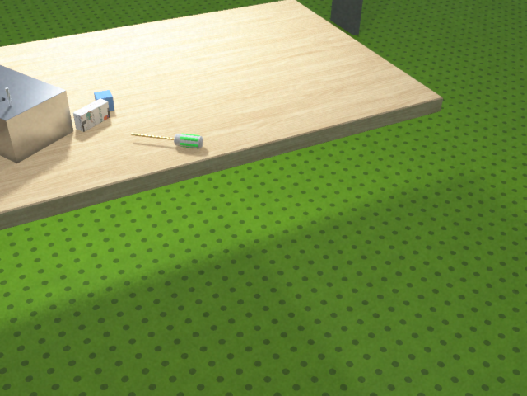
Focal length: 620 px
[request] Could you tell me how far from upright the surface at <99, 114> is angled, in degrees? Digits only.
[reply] 0
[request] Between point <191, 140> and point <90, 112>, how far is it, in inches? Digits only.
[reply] 6.9
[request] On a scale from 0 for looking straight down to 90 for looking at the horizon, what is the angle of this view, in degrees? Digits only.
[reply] 53
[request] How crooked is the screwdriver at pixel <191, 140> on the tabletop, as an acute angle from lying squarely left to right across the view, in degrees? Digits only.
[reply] 10
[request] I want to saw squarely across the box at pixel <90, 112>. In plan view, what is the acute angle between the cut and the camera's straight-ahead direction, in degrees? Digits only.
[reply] 56
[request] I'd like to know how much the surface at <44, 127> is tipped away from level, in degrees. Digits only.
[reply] 90
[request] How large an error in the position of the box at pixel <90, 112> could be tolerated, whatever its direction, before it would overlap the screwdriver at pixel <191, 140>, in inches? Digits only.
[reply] 3.0
